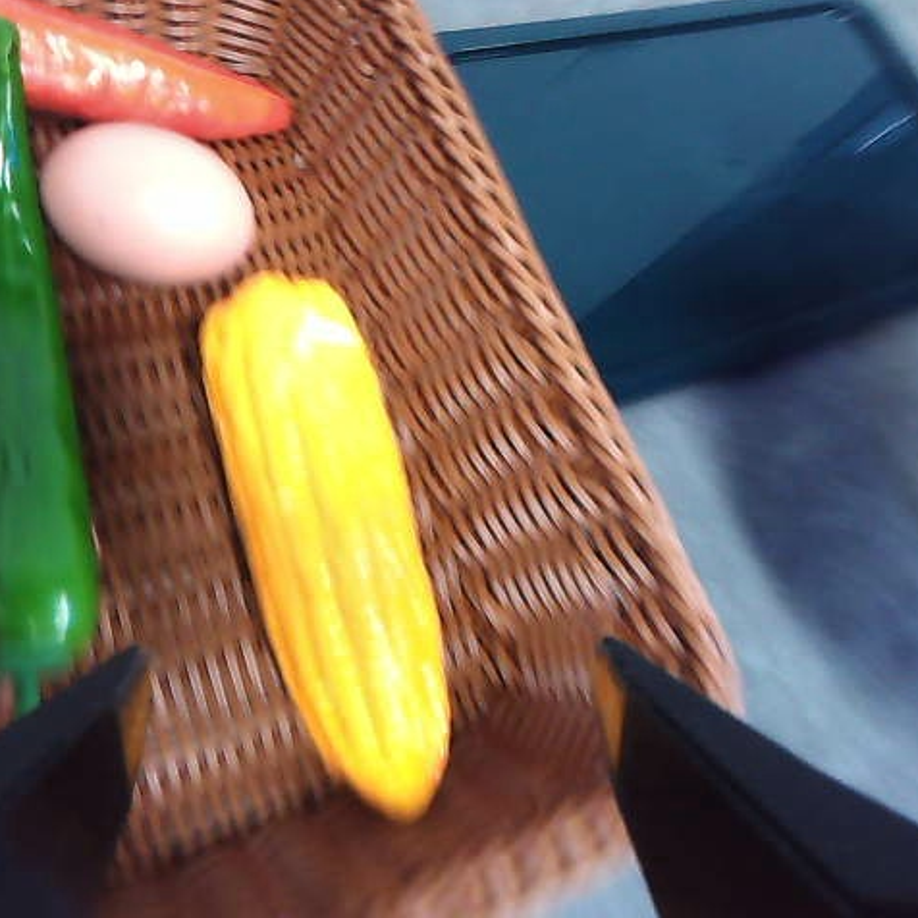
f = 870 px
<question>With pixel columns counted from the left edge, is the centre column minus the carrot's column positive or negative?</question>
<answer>Positive</answer>
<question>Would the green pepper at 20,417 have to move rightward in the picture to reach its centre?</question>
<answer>Yes</answer>
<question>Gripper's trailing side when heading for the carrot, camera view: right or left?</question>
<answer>Right</answer>
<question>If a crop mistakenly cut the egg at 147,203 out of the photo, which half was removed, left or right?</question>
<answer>Left</answer>
